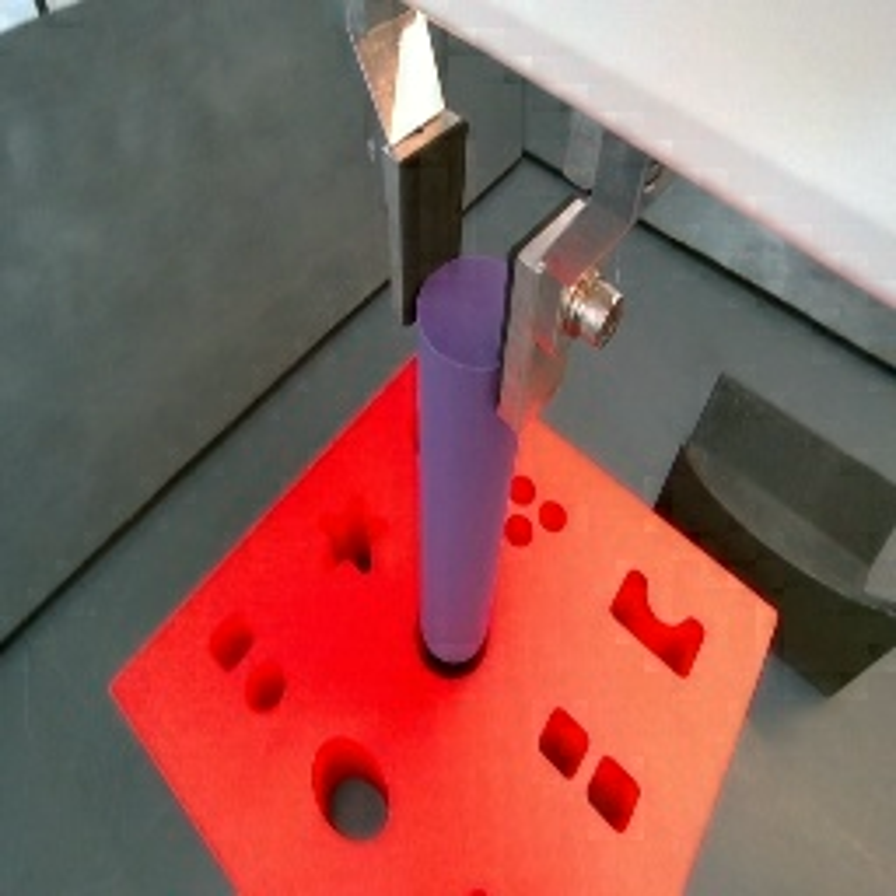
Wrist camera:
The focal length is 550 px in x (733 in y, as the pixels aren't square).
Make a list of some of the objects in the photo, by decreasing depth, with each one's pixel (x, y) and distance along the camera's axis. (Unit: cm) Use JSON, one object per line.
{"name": "black curved block", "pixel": [792, 516], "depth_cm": 35.0}
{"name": "red board with holes", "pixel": [292, 708], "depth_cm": 24.4}

